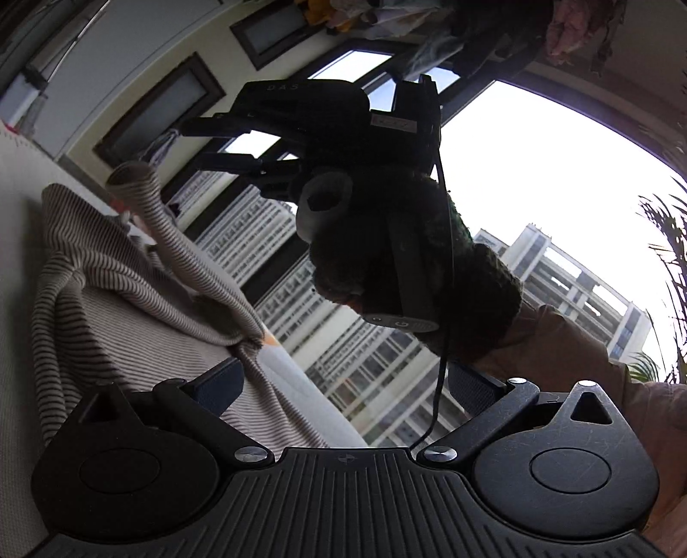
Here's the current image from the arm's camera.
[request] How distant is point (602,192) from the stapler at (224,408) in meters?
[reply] No stapler in view, so I can't say.
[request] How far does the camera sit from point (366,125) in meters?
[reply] The camera is 0.19m from point (366,125).
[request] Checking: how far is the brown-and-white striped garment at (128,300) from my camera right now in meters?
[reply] The depth is 0.22m.
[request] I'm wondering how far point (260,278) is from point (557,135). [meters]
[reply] I get 1.68m.
